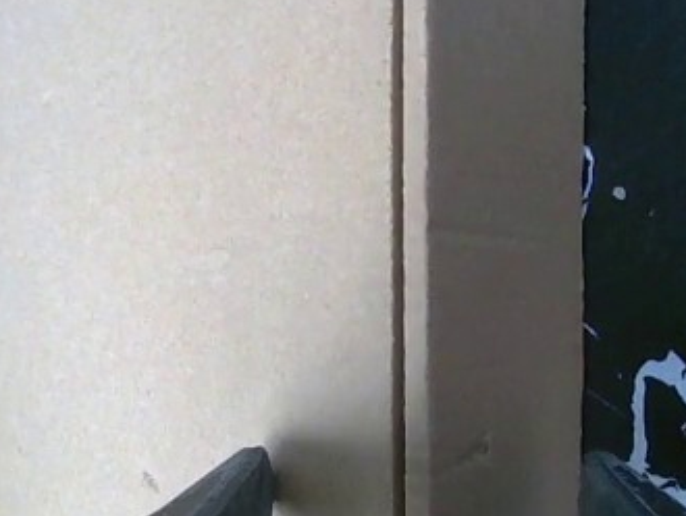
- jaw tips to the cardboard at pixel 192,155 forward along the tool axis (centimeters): 5.1
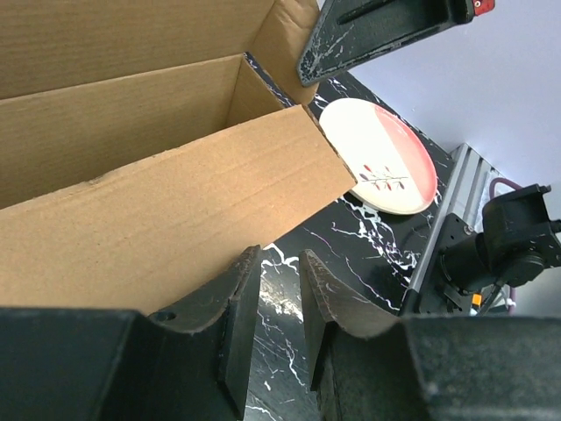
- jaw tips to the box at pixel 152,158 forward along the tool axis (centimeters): 2.9
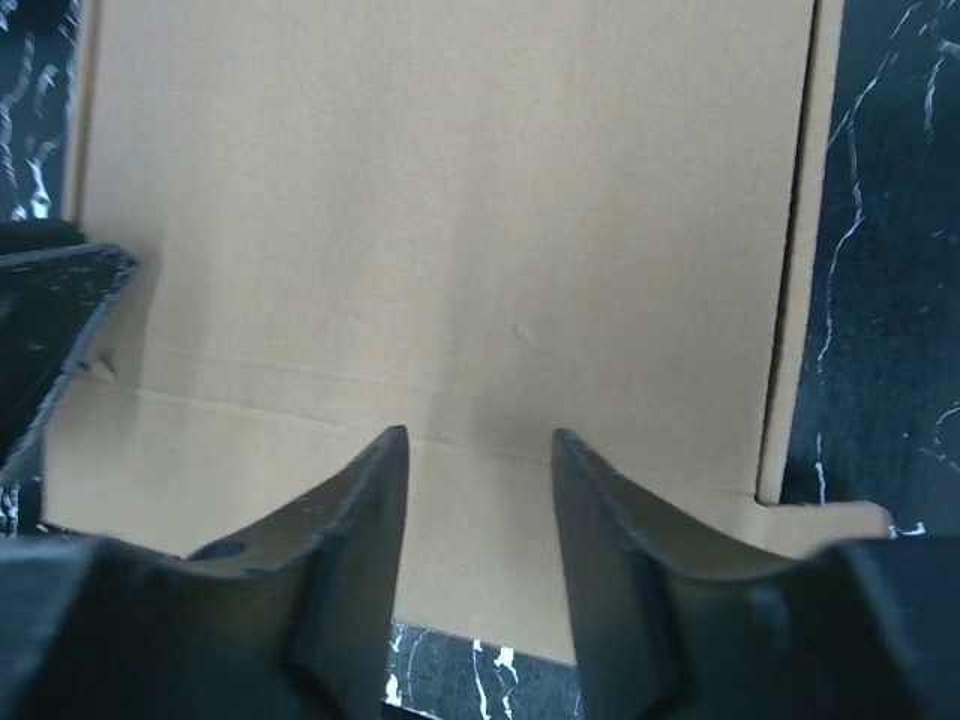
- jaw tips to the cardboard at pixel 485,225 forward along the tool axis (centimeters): 6.3
